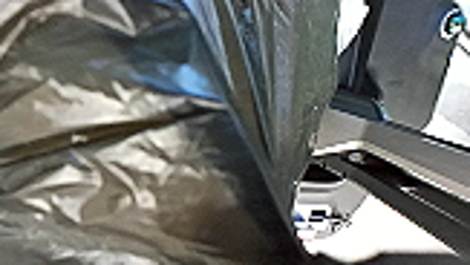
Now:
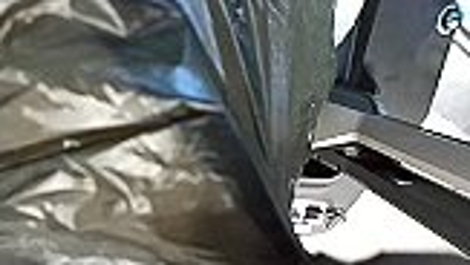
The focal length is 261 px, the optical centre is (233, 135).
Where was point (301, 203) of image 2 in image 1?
[304, 208]
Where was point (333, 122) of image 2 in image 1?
[337, 129]
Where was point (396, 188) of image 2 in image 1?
[399, 194]
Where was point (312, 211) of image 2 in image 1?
[316, 216]
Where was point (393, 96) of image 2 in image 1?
[396, 101]
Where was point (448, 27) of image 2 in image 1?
[451, 32]
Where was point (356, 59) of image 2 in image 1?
[358, 65]
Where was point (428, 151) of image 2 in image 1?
[432, 161]
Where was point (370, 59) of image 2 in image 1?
[373, 64]
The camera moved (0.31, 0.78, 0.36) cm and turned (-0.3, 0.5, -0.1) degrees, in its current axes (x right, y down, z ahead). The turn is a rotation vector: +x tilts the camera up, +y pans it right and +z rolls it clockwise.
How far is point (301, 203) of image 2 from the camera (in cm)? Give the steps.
In image 1: (304, 208)
Lens distortion: small
Without the rotation = (304, 208) rotated by (0.3, -0.5, 0.1) degrees = (301, 206)
Shift in y = 206 − 203 = 3 px, too small to triangulate
Depth by eye ≈ 51.3 cm
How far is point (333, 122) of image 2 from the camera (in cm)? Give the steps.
In image 1: (337, 129)
Lens distortion: small
Without the rotation = (337, 129) rotated by (0.3, -0.5, 0.1) degrees = (334, 128)
Shift in y = 128 − 122 = 6 px, too small to triangulate
Depth by eye ≈ 30.5 cm
